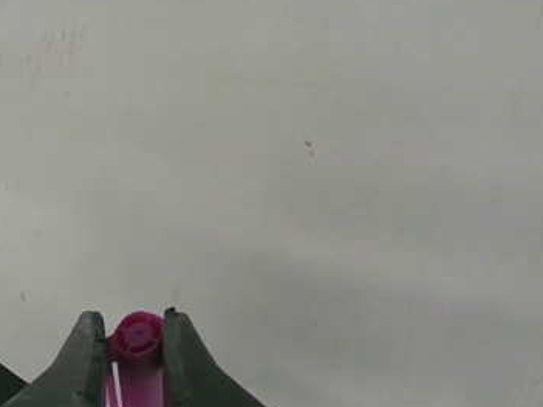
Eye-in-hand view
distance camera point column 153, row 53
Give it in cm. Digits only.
46.7
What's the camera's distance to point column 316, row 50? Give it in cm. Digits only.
41.3
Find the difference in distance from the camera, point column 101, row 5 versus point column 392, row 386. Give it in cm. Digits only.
14.7
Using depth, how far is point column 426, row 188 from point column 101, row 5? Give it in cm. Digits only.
28.3
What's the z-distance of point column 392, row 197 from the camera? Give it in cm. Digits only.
37.5
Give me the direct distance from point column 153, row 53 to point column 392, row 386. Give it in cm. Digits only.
27.0
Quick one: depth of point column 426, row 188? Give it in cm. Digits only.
36.8
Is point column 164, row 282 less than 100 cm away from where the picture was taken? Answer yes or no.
yes
